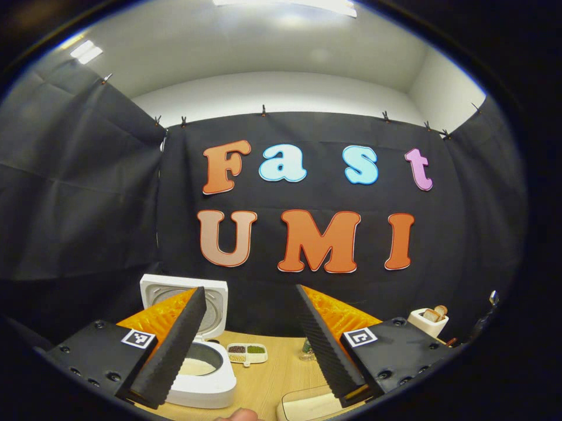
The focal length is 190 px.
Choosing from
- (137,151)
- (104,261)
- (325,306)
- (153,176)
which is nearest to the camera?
(325,306)

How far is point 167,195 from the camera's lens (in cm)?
99.2

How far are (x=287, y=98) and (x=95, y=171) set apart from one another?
1517mm

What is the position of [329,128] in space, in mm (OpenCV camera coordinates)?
(301, -531, 964)

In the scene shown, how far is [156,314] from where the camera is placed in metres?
0.081

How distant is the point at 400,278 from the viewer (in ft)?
2.353

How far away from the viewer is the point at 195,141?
41.88 inches

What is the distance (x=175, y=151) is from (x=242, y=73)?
1.327 metres

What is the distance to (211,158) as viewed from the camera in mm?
1012

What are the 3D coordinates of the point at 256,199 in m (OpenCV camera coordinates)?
(-0.120, -0.063, 0.905)

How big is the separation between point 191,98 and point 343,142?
1.545 meters

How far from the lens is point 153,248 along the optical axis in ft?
2.978

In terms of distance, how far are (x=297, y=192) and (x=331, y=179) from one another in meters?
0.183

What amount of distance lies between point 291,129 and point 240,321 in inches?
47.94

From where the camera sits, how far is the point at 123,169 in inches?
27.69

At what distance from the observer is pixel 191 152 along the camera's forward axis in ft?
3.423

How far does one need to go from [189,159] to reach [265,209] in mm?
622

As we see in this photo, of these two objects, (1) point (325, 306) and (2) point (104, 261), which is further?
(2) point (104, 261)

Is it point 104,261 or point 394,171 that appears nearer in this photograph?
point 104,261

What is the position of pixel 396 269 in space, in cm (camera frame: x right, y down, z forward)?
(56.6, 30.9, 73.3)

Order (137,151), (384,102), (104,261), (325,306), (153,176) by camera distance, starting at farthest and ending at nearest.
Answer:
(384,102)
(153,176)
(137,151)
(104,261)
(325,306)

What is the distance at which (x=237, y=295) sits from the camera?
808 mm
